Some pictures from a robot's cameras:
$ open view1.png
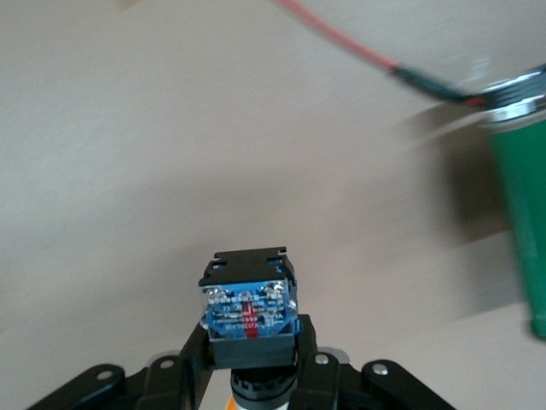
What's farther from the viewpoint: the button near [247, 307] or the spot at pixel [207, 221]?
the spot at pixel [207, 221]
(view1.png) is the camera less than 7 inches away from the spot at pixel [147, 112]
nope
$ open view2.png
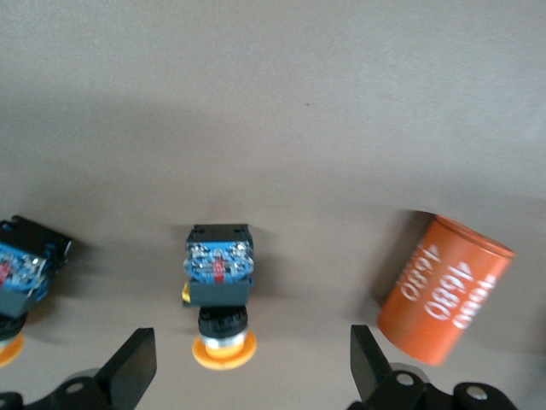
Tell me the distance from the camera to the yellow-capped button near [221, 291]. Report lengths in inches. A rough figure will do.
approx. 7 inches
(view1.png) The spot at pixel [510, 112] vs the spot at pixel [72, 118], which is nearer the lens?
the spot at pixel [510, 112]
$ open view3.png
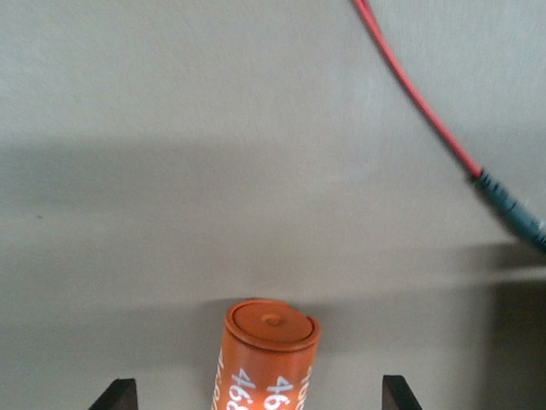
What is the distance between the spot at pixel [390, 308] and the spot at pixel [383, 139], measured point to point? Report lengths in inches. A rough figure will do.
approx. 4 inches
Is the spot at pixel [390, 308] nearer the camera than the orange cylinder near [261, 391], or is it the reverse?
the orange cylinder near [261, 391]
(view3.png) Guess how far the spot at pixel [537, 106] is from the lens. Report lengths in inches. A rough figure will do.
approx. 8 inches
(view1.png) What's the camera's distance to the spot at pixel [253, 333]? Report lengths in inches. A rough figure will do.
approx. 5 inches
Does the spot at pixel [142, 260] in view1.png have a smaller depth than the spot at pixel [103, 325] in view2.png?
nope
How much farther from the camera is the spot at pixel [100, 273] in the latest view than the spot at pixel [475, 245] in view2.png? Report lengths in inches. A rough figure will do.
1 inch
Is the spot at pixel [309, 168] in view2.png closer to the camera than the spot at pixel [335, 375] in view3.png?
yep
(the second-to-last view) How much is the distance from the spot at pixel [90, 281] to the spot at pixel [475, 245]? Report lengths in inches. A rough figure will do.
approx. 9 inches
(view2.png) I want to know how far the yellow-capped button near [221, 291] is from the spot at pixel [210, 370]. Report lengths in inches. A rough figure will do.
approx. 3 inches
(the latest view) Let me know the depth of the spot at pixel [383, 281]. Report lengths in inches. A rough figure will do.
approx. 8 inches
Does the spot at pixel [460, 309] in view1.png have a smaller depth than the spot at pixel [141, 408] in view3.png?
nope
